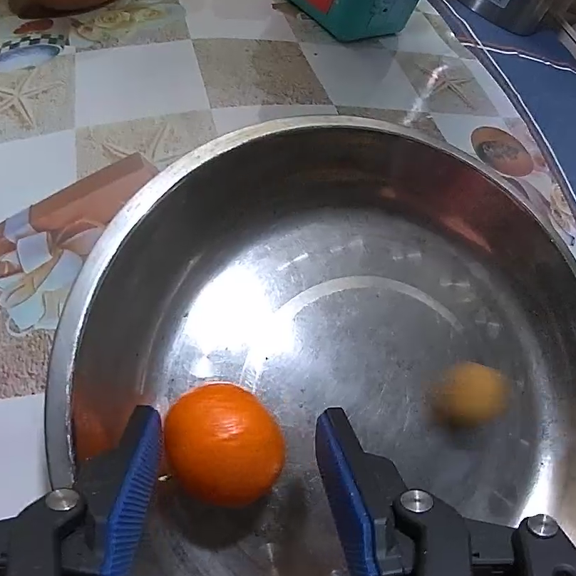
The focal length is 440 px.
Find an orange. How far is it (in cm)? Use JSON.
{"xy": [224, 448], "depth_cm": 11.6}
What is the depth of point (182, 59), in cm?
21.5
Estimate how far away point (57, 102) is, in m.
0.195
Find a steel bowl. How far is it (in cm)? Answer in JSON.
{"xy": [316, 264], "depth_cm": 18.0}
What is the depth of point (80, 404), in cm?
12.1
